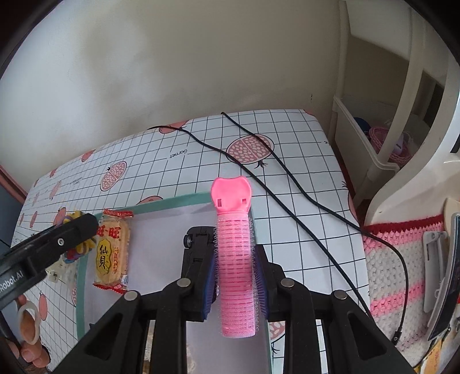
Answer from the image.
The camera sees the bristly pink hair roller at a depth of 117 millimetres.
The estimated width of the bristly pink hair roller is 22 millimetres.
